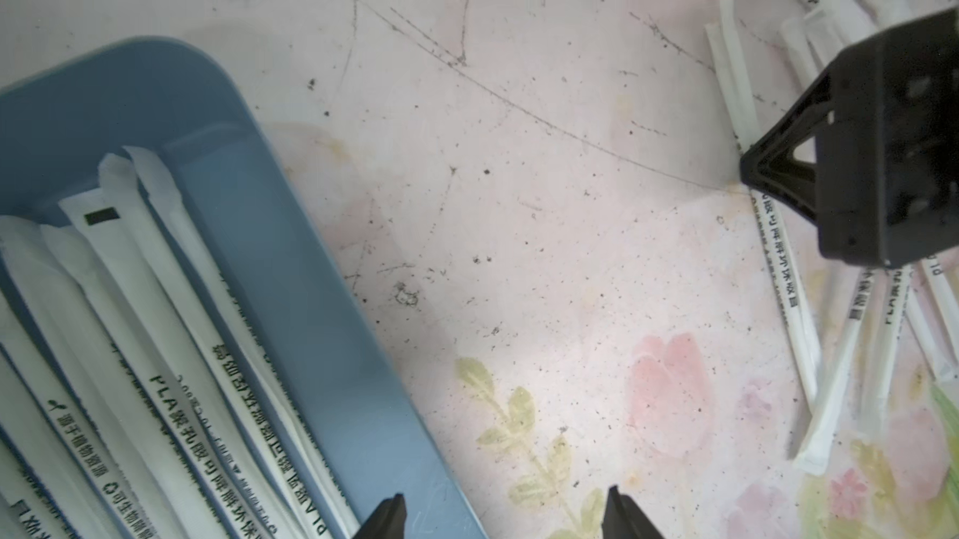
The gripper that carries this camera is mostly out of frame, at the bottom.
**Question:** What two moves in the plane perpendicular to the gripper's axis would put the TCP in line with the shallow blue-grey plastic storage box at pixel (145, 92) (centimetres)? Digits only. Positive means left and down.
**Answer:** (+13.4, -9.7)

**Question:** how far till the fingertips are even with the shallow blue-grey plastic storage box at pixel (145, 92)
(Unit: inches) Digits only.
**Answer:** 3.6

